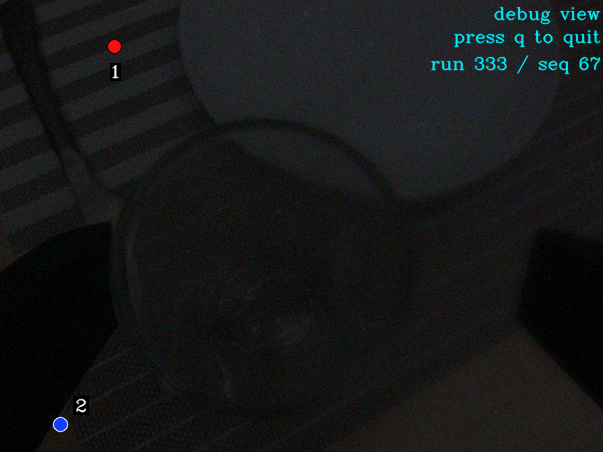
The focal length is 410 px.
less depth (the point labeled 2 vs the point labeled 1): the point labeled 2
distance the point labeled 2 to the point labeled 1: 19.1 cm
